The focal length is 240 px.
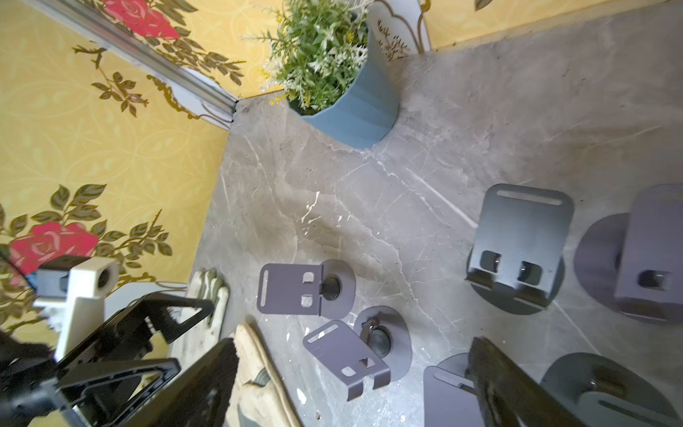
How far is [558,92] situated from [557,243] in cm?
18.8

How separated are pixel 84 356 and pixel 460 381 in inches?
12.83

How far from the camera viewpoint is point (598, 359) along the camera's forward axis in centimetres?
20.1

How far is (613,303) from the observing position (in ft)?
0.664

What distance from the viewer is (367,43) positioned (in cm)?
26.5

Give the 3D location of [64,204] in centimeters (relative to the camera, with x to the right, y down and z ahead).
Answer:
(-57.2, -1.7, 51.7)

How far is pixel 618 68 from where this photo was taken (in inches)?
9.26

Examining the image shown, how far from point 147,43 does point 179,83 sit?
0.286ft

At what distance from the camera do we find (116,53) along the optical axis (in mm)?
541

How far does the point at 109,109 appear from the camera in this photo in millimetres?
543

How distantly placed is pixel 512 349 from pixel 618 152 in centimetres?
20.4

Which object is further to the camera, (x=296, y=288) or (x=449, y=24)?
(x=449, y=24)

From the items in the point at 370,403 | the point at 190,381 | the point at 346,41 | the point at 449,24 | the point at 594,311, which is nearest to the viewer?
the point at 190,381

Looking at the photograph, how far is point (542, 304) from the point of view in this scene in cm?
18.1

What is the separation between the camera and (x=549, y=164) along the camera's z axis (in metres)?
0.251

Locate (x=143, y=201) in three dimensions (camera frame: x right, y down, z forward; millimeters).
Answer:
(-485, -27, 607)

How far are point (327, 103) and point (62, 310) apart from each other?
1.092 ft

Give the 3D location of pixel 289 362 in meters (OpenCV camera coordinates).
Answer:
(-0.084, 0.225, 0.392)

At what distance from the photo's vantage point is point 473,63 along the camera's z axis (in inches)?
12.69

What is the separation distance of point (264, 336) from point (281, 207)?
0.732ft

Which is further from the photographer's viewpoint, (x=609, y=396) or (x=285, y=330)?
(x=285, y=330)

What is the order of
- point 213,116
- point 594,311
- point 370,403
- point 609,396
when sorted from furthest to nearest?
point 213,116, point 370,403, point 594,311, point 609,396

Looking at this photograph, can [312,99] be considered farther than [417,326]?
Yes
